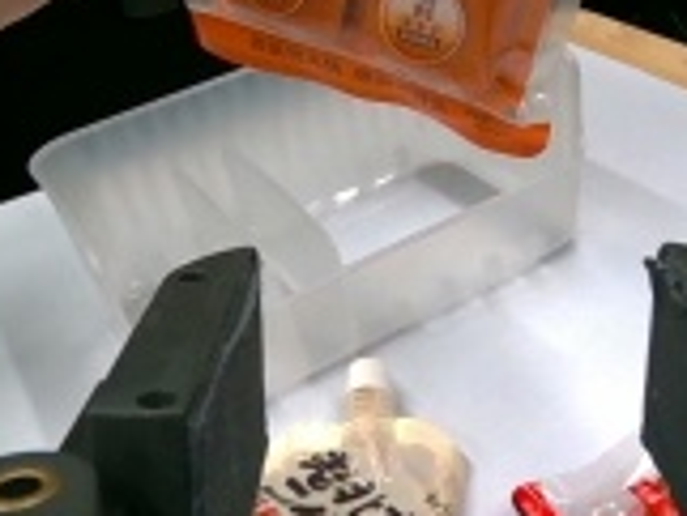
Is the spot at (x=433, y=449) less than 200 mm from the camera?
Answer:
No
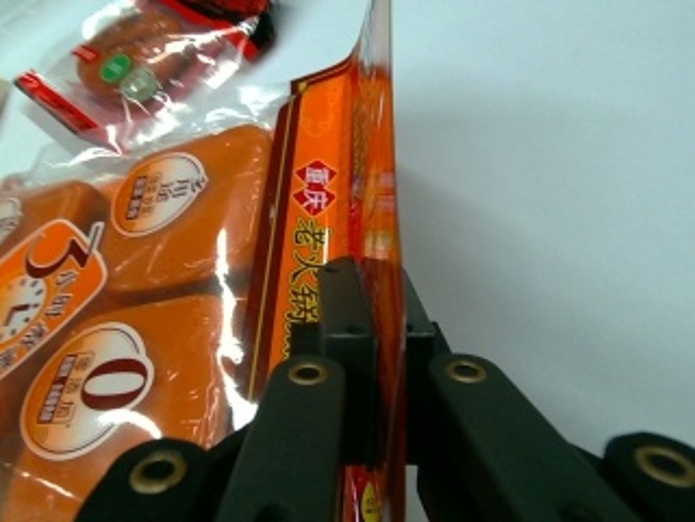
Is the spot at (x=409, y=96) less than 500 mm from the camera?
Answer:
Yes
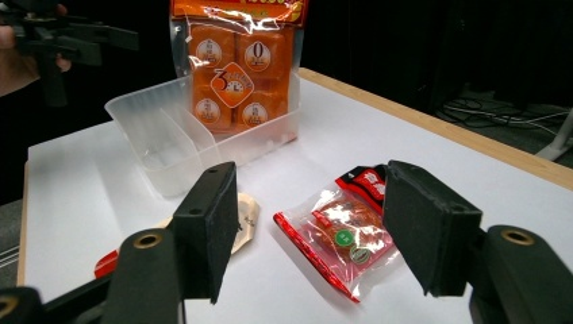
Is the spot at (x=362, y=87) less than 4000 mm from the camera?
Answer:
Yes
